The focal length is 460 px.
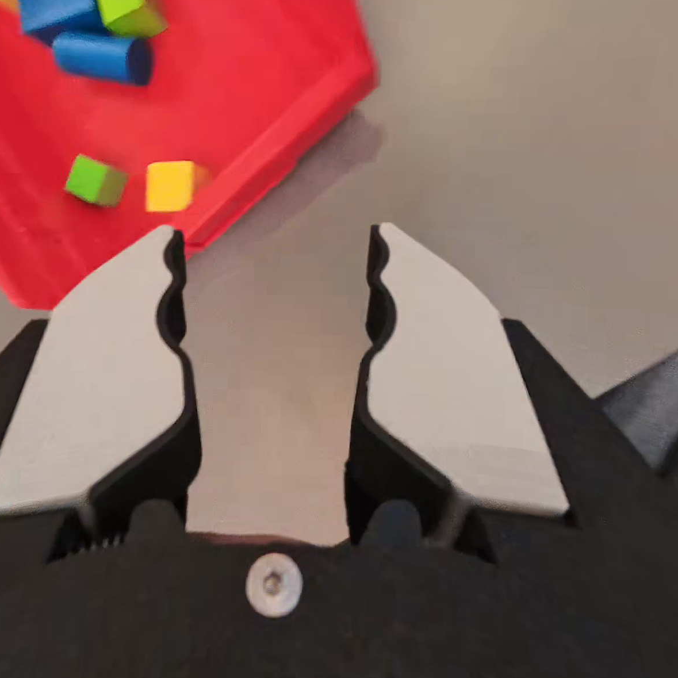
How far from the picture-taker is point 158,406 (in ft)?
0.239

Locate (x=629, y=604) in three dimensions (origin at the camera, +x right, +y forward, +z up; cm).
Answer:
(3.1, 6.1, -2.8)

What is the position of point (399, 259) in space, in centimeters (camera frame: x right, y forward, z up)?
(1.3, 10.9, 2.0)

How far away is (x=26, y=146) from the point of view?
0.902 ft

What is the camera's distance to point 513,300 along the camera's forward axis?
0.269 m

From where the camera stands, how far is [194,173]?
0.257 meters

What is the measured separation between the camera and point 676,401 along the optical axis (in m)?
0.334

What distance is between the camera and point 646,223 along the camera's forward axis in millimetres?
251

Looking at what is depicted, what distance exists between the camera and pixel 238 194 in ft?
0.772

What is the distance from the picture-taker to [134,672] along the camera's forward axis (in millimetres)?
47

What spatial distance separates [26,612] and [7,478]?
0.068 feet
